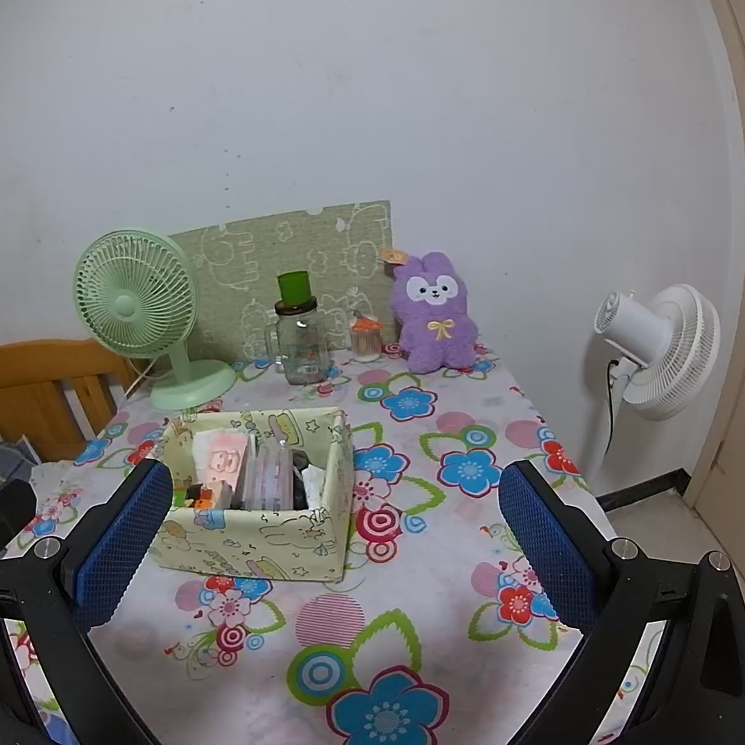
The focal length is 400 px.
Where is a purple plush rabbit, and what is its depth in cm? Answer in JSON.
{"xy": [428, 297], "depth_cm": 65.6}
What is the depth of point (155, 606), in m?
0.290
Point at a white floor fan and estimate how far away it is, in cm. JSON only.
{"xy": [667, 341], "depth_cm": 56.2}
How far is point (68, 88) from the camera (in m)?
0.574
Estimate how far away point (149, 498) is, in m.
0.096
